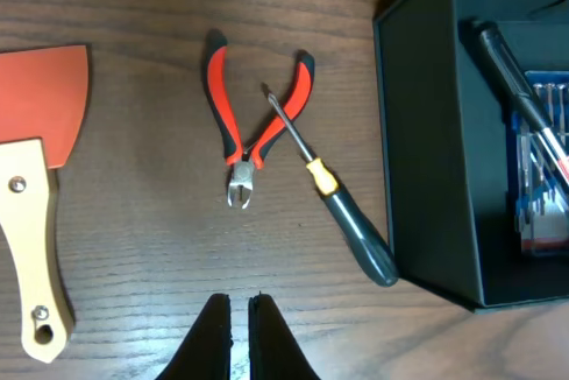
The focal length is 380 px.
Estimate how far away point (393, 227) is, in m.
0.262
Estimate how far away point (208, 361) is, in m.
0.062
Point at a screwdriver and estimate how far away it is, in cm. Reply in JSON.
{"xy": [369, 247], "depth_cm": 24.3}
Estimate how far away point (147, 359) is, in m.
0.240
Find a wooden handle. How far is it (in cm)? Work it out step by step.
Position in the image: (20, 180)
Edge pixels: (12, 142), (52, 359)
Span in the image = √((52 - 12)² + (359 - 142)²) = 221 px
True span ≈ 12.8 cm
Distance = focal length · true span / span in the image = 380 · 12.8 / 221 = 22.0 cm
